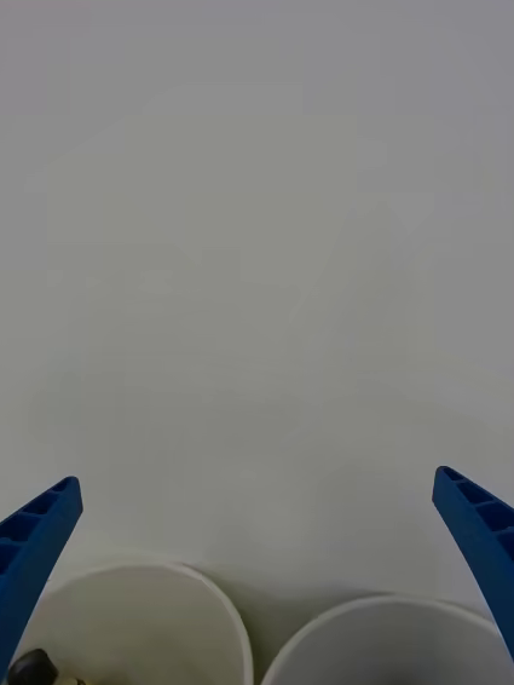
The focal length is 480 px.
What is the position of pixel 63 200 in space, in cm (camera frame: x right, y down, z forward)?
(-12.1, -8.9, 29.6)

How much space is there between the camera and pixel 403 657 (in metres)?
0.349

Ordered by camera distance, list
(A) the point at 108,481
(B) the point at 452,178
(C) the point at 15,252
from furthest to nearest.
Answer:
1. (A) the point at 108,481
2. (C) the point at 15,252
3. (B) the point at 452,178

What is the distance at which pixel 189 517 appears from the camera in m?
0.365

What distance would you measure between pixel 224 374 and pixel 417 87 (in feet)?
0.616

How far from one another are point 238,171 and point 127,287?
0.101 metres

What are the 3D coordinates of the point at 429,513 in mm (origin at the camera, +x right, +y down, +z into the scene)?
(112, 111, 305)

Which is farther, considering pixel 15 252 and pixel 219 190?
pixel 15 252

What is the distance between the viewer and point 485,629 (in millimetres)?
323

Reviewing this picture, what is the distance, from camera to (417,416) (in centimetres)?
27.8

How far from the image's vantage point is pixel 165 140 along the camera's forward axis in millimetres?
271

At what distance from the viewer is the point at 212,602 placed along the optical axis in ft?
1.216

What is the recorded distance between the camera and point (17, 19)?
0.277 m

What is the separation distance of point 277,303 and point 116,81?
0.510 feet

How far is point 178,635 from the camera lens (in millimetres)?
395

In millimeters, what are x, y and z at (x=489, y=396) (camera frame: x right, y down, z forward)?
(129, 30, 264)

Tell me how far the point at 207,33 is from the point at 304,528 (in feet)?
1.031

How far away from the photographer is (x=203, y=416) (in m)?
0.317

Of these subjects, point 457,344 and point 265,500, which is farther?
point 265,500

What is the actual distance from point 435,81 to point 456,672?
38.2 cm

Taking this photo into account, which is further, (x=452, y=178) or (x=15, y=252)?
(x=15, y=252)

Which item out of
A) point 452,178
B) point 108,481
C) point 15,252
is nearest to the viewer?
point 452,178

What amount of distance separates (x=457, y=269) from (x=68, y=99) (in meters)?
0.243
